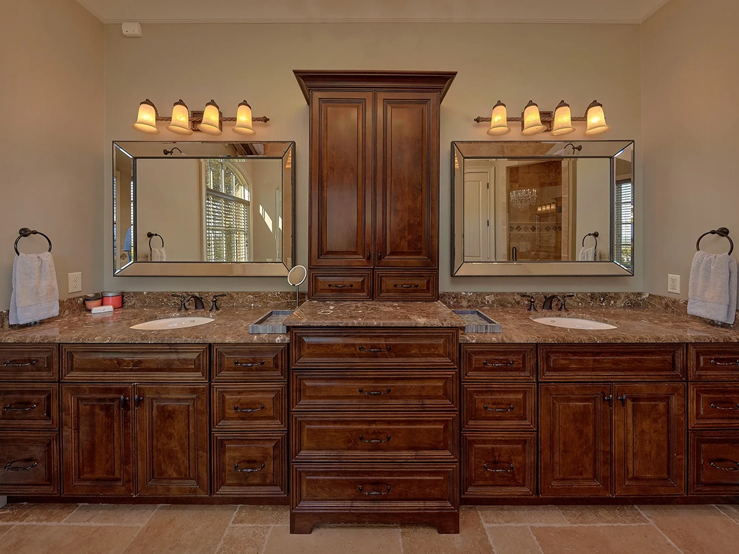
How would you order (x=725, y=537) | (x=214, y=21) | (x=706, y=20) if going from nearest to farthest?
(x=725, y=537) < (x=706, y=20) < (x=214, y=21)

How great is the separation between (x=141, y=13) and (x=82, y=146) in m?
0.93

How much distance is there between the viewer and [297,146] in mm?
2380

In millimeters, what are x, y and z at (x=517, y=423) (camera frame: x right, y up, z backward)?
(697, -688, -1714)

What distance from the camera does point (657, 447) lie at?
5.60ft

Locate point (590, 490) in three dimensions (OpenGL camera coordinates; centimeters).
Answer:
(104, -101, -171)

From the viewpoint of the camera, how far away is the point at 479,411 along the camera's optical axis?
5.66ft

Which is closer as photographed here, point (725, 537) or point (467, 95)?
point (725, 537)

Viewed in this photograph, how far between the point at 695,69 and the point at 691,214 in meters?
0.79

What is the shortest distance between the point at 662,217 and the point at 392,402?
2017mm

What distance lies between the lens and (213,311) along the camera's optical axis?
2326mm

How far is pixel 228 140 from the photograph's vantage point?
236cm

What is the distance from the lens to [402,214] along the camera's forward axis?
6.80 feet

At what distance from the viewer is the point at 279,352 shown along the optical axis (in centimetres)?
173

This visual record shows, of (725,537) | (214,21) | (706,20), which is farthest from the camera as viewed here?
(214,21)

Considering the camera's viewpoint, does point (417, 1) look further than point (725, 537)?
Yes

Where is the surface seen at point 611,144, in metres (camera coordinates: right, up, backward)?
(1.53, 0.84, -2.30)

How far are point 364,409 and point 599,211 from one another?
193 centimetres

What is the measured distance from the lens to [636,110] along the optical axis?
2.36 metres

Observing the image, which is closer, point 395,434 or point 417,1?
point 395,434

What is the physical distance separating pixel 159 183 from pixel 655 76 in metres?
3.19

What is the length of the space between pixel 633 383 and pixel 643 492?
20.2 inches

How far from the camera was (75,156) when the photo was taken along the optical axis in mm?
2206
